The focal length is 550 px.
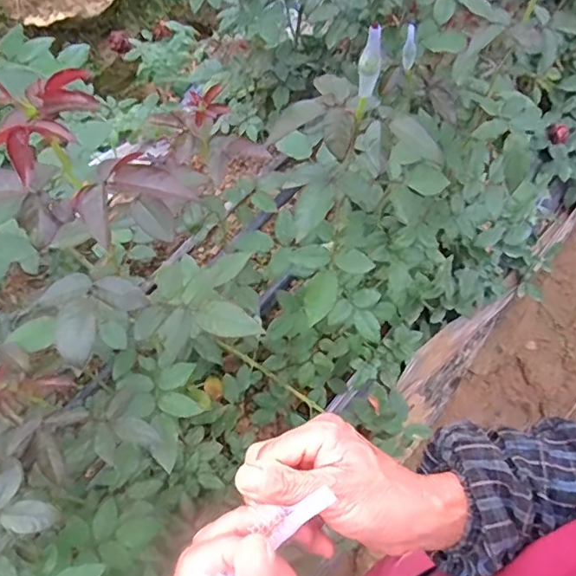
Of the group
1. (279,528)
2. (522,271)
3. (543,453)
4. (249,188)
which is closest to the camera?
(279,528)

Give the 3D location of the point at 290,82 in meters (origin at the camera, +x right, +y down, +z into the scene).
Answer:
(0.005, -0.412, 1.112)

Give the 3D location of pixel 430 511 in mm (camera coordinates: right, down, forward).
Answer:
(81, 127, 314)

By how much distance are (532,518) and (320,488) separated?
0.120 metres

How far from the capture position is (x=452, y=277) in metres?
1.143

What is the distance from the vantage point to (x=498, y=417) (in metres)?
1.327

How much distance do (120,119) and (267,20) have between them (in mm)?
442

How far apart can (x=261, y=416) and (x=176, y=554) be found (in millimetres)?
344

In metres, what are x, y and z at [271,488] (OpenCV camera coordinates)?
(-0.009, 0.111, 0.308)

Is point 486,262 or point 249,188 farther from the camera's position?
point 486,262

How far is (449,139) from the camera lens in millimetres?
688

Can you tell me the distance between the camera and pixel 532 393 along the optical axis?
134.7cm

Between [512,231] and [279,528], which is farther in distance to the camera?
[512,231]

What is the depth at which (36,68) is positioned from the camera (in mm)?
722

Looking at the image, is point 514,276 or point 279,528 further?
point 514,276

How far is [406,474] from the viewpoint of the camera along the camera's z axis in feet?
1.062

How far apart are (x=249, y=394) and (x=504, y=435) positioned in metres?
0.713

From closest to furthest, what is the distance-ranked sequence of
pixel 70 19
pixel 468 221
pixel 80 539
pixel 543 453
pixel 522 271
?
pixel 543 453, pixel 80 539, pixel 468 221, pixel 522 271, pixel 70 19

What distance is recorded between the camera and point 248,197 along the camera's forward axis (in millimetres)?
712

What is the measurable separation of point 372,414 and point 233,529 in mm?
707

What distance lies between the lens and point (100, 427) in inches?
20.73

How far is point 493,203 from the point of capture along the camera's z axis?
30.86 inches

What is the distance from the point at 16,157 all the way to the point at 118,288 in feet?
0.462
